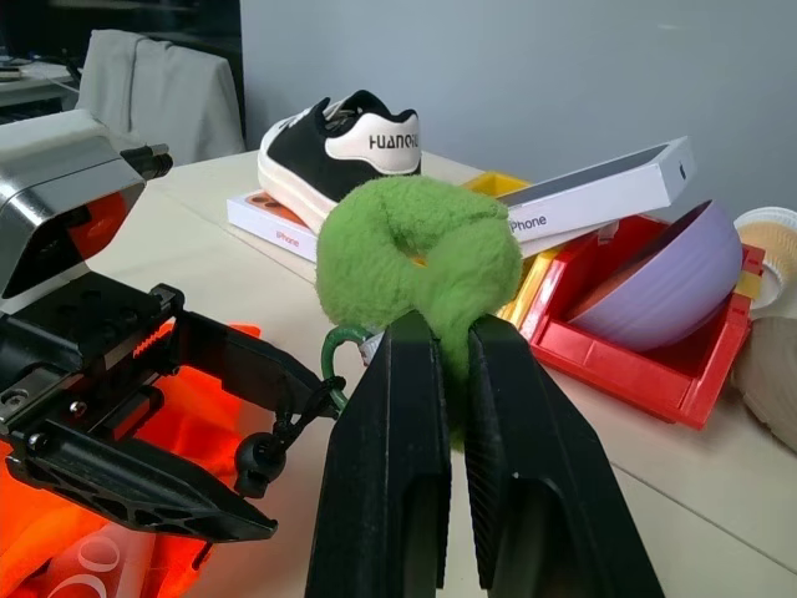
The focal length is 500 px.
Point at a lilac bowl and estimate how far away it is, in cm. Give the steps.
Pixel: (685, 273)
Endpoints: (609, 341), (736, 232)
Size in the image = √((736 - 609)² + (341 - 232)²) = 167 px
Real size ≈ 10.5 cm
Distance from the camera = focal length × real size / size in the image = 500 × 10.5 / 167 = 31.4 cm
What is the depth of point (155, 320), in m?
0.171
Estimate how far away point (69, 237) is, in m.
0.143
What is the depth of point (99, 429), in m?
0.148
